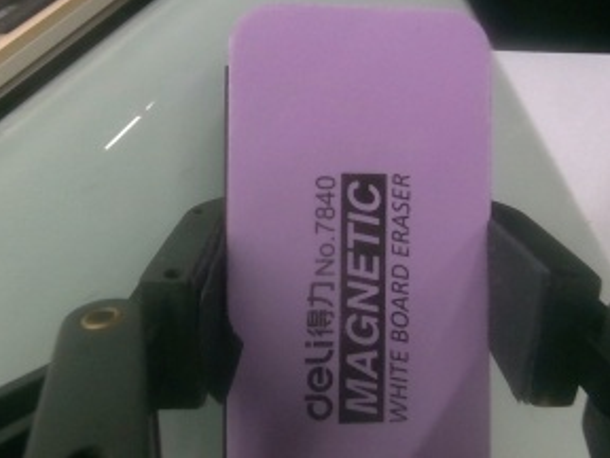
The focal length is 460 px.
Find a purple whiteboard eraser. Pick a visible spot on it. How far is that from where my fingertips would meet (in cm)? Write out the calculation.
Where the fingertips would meet: at (344, 234), depth ≈ 11.4 cm
Purple whiteboard eraser: at (359, 166), depth ≈ 8.5 cm
Ahead = object depth - fingertip depth = 8.5 - 11.4 = -2.9 cm
Right of the fingertips ≈ 0.0 cm
Down from the fingertips ≈ -1.4 cm
Straight-line distance = √(ahead² + right² + down²) = √((-2.9)² + 0.0² + (-1.4)²) = 3.2 cm
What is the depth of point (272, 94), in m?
0.084
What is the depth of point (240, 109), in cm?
8.4
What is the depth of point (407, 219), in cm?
8.6
